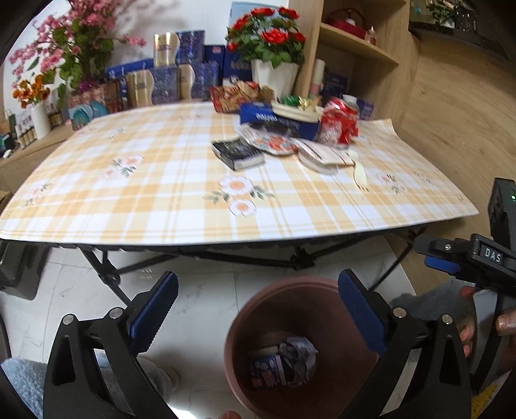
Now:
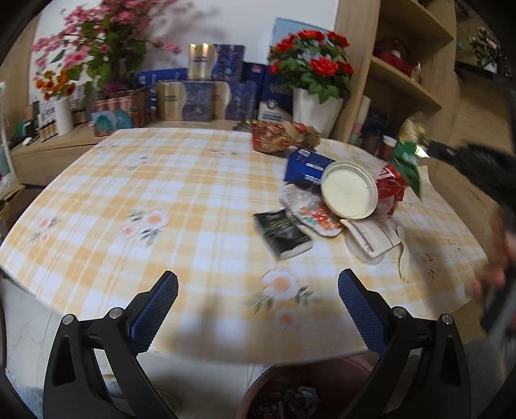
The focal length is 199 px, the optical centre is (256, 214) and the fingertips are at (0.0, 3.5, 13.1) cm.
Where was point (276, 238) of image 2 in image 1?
[232, 155]
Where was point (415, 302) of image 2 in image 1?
[378, 206]
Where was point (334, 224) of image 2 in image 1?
[286, 148]
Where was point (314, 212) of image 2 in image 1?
[267, 141]
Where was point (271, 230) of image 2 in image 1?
[226, 150]
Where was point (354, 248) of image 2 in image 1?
[306, 162]
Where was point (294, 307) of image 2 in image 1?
[249, 199]
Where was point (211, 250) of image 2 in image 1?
[177, 170]
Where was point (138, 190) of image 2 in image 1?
[116, 148]
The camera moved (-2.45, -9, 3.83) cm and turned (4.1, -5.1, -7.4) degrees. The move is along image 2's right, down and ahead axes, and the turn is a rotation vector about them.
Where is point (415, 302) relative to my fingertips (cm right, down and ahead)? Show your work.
Match in image 1: (378, 206)
Lens distortion: too large to triangulate
Estimated depth ~ 18.2 cm
Right of the camera ~ 21.2 cm
Down from the camera ~ 11.8 cm
Offset = (right, down, depth) - fingertips = (21.2, 11.8, 18.2) - (0.0, 3.5, 13.1) = (21.2, 8.3, 5.1) cm
Would the fingertips close on that exact spot? no
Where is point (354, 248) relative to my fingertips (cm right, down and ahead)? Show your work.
Match in image 1: (306, 162)
Lens distortion: too large to triangulate
Estimated depth ~ 23.8 cm
Right of the camera ~ 12.9 cm
Down from the camera ~ 4.5 cm
Offset = (right, down, depth) - fingertips = (12.9, 4.5, 23.8) - (0.0, 3.5, 13.1) = (12.9, 1.0, 10.7) cm
Would the fingertips close on that exact spot? no
